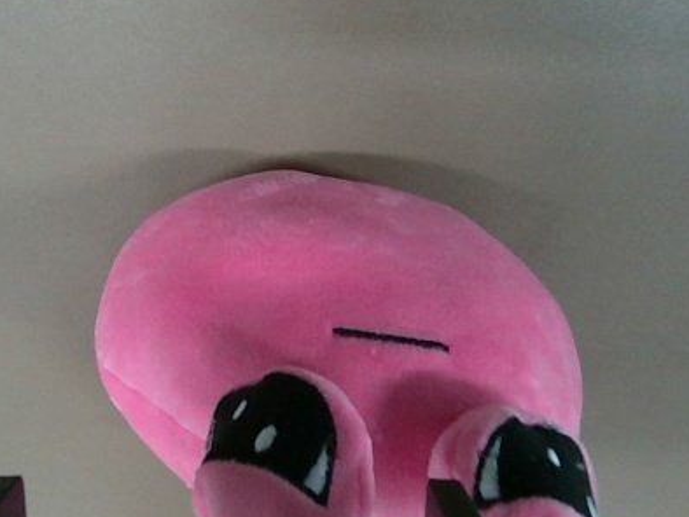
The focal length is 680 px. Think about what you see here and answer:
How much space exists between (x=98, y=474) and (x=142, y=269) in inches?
7.58

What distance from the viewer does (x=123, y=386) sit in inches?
9.53

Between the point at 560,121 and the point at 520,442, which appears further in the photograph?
the point at 560,121

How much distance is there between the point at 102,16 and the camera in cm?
27.6

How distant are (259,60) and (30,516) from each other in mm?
298

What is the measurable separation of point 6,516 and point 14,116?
209mm

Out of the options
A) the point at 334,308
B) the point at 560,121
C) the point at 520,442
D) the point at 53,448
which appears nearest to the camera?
the point at 520,442

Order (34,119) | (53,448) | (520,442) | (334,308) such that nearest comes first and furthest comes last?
(520,442)
(334,308)
(34,119)
(53,448)

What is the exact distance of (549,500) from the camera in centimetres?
16.7

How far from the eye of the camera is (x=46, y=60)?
0.919ft

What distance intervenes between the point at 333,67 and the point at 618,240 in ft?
0.53

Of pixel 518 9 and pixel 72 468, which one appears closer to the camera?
pixel 518 9

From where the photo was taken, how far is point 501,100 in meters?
0.31

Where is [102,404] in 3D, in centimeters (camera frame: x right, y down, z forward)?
(-13.1, 7.9, 35.5)

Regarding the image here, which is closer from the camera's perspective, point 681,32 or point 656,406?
point 681,32

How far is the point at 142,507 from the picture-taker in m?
0.39

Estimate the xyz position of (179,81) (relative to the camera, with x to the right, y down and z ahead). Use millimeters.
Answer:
(-72, -77, 290)

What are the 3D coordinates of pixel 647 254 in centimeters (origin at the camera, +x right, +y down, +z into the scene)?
(14.6, -0.2, 34.6)

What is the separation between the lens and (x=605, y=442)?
39.3 centimetres

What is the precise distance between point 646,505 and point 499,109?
25.9 centimetres

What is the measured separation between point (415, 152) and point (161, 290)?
14.0 centimetres

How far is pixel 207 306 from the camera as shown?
0.713ft

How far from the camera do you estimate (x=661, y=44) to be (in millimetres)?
305
